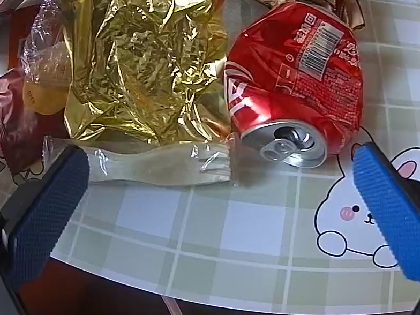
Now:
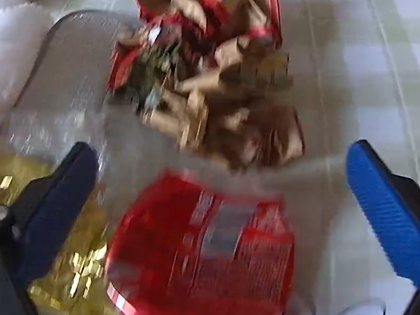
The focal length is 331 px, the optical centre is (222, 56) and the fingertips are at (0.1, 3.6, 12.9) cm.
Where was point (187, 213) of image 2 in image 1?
[293, 32]
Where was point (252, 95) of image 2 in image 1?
out of view
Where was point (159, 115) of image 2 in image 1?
out of view
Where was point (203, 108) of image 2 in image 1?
out of view
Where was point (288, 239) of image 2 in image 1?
[359, 76]
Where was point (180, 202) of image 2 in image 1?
[288, 24]
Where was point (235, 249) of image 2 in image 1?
[323, 72]
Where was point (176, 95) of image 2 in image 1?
out of view
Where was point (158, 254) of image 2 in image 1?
[268, 62]
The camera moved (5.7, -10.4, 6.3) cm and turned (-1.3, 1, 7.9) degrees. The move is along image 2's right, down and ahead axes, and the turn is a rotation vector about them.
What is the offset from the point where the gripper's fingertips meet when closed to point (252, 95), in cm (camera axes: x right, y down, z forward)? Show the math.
In image 1: out of view, so can't triangulate
Depth ≈ 19.6 cm
Right of the camera = (x − centre x) × depth / focal length = (252 − 222) × 19.6 / 331 = 1.8 cm
Down from the camera = (y − centre y) × depth / focal length = (95 − 56) × 19.6 / 331 = 2.3 cm
Offset = (right, down, depth) − fingertips = (1.8, 2.3, 19.6) − (0.1, 3.6, 12.9) = (1.7, -1.3, 6.7) cm
Between the fingers? no
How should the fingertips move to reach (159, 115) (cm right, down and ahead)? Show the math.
In image 1: out of view, so can't triangulate
Depth ≈ 19.6 cm
Right of the camera = (x − centre x) × depth / focal length = (159 − 222) × 19.6 / 331 = -3.7 cm
Down from the camera = (y − centre y) × depth / focal length = (115 − 56) × 19.6 / 331 = 3.5 cm
Offset = (right, down, depth) − fingertips = (-3.7, 3.5, 19.6) − (0.1, 3.6, 12.9) = (-3.8, -0.1, 6.7) cm
Between the fingers? no
